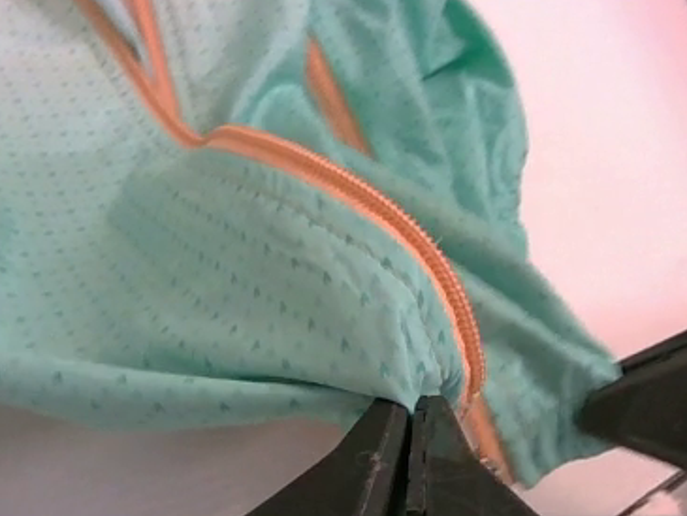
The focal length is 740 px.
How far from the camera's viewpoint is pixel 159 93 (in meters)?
0.271

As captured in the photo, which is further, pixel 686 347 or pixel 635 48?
pixel 635 48

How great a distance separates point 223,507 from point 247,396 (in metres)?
0.114

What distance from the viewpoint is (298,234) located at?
177mm

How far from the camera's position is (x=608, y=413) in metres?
0.195

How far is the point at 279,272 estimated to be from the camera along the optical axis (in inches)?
6.94

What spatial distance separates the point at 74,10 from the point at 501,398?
0.645 feet

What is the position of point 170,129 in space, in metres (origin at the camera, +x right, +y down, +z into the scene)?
(-0.059, -0.044, 0.268)

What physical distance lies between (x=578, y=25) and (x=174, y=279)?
0.413m

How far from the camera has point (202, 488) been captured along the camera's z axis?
262 millimetres

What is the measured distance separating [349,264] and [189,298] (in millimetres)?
49

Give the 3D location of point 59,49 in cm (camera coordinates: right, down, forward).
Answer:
(-9.4, -6.9, 26.7)

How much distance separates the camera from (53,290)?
8.59 inches

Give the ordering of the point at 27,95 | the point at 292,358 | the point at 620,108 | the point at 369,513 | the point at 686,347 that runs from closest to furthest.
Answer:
the point at 369,513 < the point at 292,358 < the point at 686,347 < the point at 27,95 < the point at 620,108

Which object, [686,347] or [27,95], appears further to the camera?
[27,95]

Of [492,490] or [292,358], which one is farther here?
[292,358]

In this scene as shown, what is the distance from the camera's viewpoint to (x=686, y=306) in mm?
457

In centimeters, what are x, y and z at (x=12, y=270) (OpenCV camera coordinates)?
(-9.2, 0.4, 22.0)

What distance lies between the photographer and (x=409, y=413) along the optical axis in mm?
130

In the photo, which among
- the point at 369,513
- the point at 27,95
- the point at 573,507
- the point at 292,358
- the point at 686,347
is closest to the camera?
the point at 369,513

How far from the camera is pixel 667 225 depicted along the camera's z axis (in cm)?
48.0

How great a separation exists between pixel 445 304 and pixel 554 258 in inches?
10.00
